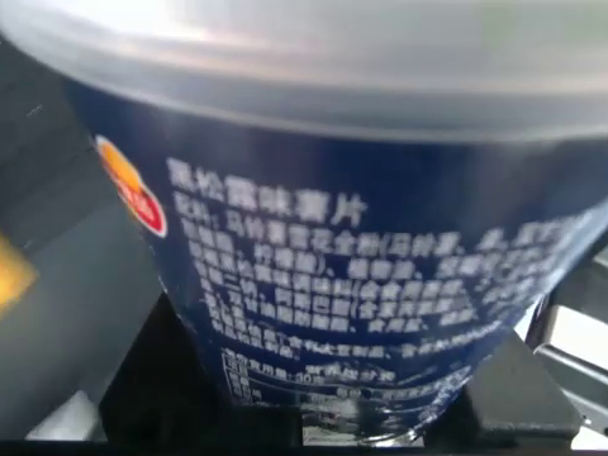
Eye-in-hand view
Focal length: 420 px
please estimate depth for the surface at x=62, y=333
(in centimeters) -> About 32.7 centimeters.
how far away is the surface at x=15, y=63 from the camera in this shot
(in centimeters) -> About 29.6 centimeters.
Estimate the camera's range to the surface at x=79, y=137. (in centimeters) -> About 36.8 centimeters.
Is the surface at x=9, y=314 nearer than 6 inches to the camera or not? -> No.
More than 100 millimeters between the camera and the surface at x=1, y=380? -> Yes.
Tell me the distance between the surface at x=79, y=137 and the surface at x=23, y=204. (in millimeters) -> About 76 millimeters.
